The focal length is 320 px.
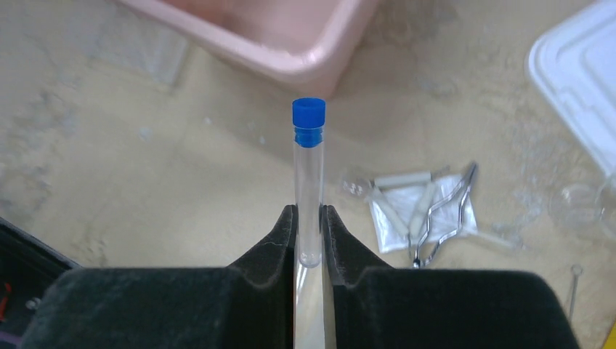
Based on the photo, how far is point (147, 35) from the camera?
0.389 meters

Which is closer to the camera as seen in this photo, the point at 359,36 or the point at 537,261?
the point at 537,261

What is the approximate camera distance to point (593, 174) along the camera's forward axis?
296mm

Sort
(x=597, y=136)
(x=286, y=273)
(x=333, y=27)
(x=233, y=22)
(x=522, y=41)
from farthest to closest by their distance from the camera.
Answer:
(x=233, y=22) → (x=522, y=41) → (x=597, y=136) → (x=333, y=27) → (x=286, y=273)

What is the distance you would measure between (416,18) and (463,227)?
22.4 cm

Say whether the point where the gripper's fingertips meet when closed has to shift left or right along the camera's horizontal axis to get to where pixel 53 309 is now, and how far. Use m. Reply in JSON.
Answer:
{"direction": "left", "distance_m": 0.025}

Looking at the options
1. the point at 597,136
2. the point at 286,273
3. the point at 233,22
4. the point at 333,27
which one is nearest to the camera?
the point at 286,273

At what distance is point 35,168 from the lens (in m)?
0.402

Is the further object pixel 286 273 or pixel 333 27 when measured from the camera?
pixel 333 27

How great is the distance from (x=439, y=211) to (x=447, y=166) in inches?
1.88

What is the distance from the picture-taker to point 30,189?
40.1 centimetres

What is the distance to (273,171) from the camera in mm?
349

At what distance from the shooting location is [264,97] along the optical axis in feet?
1.172

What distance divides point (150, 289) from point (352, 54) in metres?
0.349

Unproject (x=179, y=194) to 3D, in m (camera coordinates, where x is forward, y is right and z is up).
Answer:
(0.366, -0.156, -0.017)

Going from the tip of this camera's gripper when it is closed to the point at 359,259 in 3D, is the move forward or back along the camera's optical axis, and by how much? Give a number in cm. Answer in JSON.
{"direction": "back", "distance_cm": 6.6}

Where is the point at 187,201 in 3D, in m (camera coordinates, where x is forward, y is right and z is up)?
(0.363, -0.146, -0.024)

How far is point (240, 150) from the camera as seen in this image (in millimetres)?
357

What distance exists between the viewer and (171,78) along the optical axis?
37.9cm

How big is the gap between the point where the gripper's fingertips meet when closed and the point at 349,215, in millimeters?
187

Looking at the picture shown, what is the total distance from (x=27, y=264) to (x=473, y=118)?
54.1 cm

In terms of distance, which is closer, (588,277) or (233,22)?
(588,277)

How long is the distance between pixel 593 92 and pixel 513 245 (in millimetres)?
159

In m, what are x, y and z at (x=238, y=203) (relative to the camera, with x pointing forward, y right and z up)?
(0.353, -0.084, -0.026)

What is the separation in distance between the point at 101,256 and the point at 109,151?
12.7 centimetres

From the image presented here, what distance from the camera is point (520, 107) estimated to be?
31.1cm

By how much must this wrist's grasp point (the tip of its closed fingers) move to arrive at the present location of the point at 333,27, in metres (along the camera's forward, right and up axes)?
(0.049, 0.014, 0.112)
